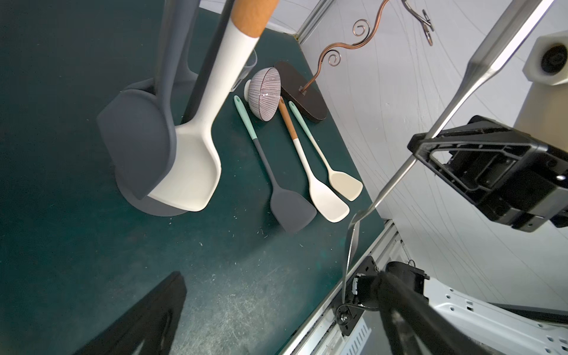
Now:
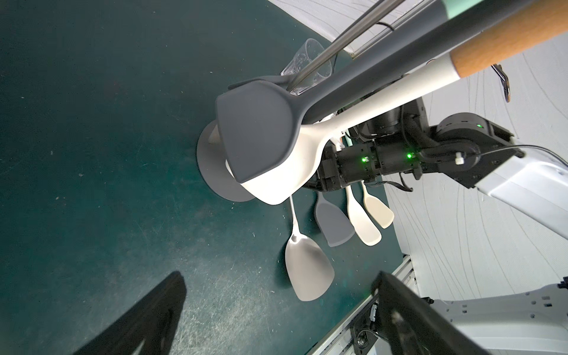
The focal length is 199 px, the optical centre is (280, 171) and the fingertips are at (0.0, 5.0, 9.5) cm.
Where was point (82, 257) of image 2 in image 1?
out of view
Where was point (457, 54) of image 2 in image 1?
[233, 15]
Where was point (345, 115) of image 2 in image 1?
[202, 105]
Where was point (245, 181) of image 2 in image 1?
[145, 196]
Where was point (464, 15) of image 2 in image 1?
out of view
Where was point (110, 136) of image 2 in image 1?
[2, 186]
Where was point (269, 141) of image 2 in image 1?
[150, 150]
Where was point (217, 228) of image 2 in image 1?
[154, 248]
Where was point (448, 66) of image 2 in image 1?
[233, 28]
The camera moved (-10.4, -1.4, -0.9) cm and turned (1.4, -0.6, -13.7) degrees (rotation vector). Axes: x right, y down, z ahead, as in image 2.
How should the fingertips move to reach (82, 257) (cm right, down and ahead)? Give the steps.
In image 1: out of view, so can't triangulate
Depth ≈ 20.0 cm
Right of the camera ≈ -20.0 cm
Down from the camera ≈ 8.1 cm
Offset = (right, down, depth) − fingertips = (-20.0, 8.1, 20.0) − (0.0, 5.0, 9.5) = (-20.0, 3.1, 10.5) cm
Would closing now pinch that exact spot? no
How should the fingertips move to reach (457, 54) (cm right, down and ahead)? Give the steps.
In image 1: (233, 15)
Lens distortion: small
With the camera's turn undone = (233, 15) rotated by (-1.4, 0.6, 13.7) degrees = (273, 17)
Shift in x = 273 − 457 = -184 px
Pixels from centre = 273 − 280 = -7 px
Depth = (focal length × move right − pixels from centre × move ahead) ÷ shift = (199 × (-10.4) − (-7) × (-0.9)) ÷ (-184) = (-2069.6 − 6.3) ÷ (-184) = -2075.9 ÷ (-184) = 11.3 cm
Right of the camera ≈ 10.1 cm
Down from the camera ≈ -6.2 cm
Offset = (right, down, depth) − fingertips = (10.1, -6.2, 11.3) − (0.0, 5.0, 9.5) = (10.1, -11.2, 1.8) cm
Would closing now pinch that exact spot? no
